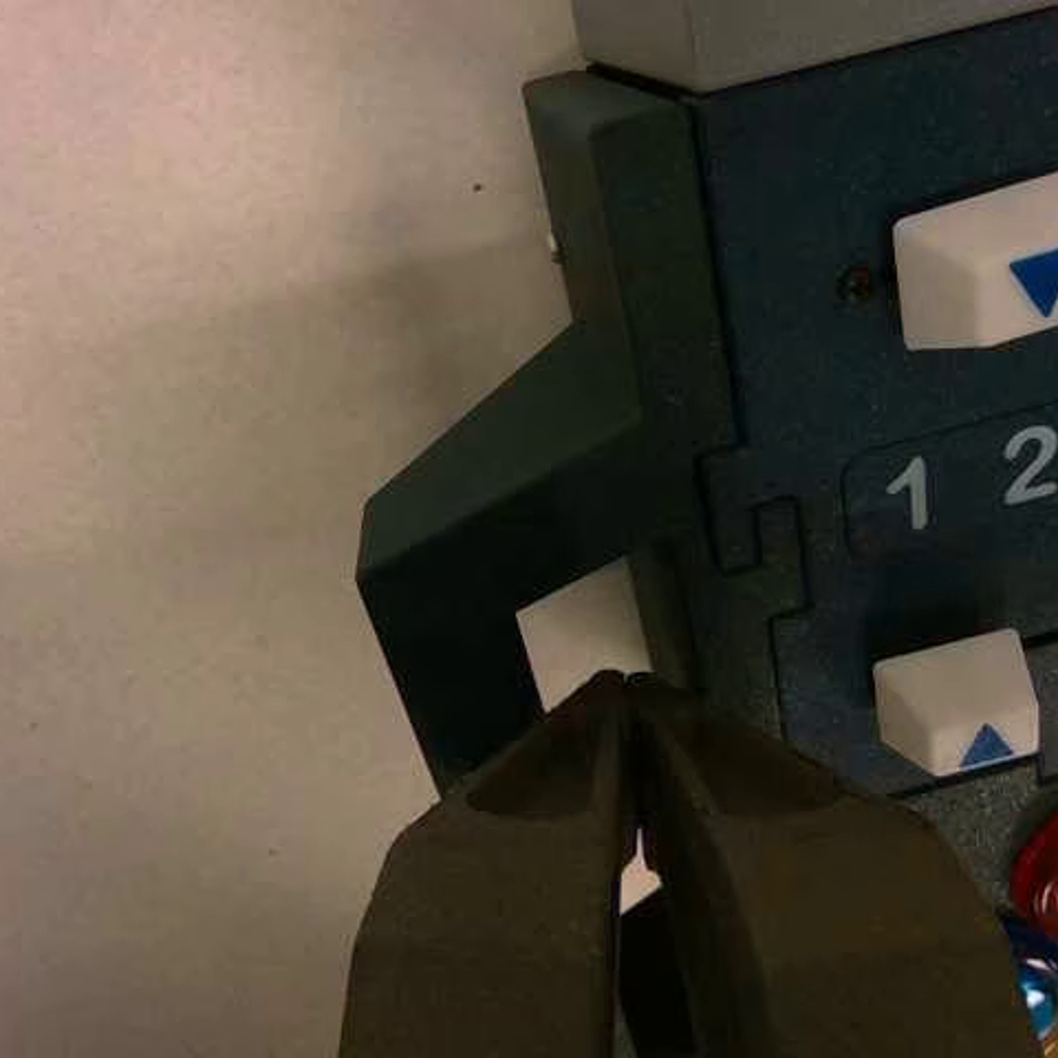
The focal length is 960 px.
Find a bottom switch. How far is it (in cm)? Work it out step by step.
Position in the image: (955, 695)
Edge pixels: (880, 726), (1032, 688)
Apparent span = √((1032 - 880)² + (726 - 688)²) = 157 px
Physical span ≈ 1.9 cm
Distance from the camera = focal length · physical span / apparent span = 960 · 1.9 / 157 = 11.6 cm
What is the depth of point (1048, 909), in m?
0.150
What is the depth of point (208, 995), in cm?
26.9
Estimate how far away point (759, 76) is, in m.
0.087
